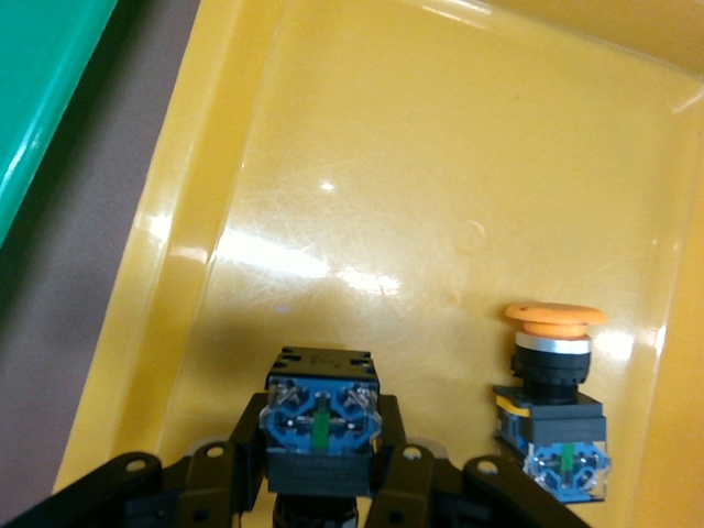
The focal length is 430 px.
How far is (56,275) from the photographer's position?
0.171 metres

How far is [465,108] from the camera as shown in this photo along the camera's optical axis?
0.657ft

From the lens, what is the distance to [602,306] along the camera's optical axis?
205 millimetres

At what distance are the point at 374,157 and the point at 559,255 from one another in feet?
0.328

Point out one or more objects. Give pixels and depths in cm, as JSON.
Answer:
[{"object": "yellow-orange-capped button", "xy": [553, 373], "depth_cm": 17.2}]

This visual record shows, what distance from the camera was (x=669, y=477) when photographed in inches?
7.61

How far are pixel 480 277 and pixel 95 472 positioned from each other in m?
0.160

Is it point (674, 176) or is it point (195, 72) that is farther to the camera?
point (674, 176)

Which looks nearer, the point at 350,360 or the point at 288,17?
the point at 350,360

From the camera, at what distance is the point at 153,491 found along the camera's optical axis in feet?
0.348

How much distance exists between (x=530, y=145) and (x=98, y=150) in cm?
19.4

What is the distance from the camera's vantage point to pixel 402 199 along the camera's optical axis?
0.634ft

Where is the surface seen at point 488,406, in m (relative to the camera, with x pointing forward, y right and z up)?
(0.194, 0.061, -0.064)

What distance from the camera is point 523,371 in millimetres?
181

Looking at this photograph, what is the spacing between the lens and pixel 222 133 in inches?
6.77

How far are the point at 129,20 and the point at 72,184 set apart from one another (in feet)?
0.245

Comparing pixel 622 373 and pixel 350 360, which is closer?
pixel 350 360

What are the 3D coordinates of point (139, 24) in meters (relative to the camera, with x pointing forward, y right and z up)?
(0.181, -0.093, 0.104)
